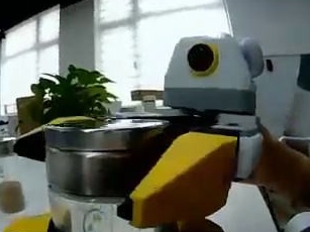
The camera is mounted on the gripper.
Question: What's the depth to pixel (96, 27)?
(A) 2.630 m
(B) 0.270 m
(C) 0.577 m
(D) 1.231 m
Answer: A

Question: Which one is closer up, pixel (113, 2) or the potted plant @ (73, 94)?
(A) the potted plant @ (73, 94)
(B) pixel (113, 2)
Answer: A

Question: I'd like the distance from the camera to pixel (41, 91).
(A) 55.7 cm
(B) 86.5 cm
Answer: B

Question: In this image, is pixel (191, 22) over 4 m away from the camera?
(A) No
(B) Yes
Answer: A

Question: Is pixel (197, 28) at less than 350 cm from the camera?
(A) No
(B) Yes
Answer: B

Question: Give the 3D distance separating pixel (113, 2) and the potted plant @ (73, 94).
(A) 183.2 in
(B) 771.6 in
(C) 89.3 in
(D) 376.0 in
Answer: C

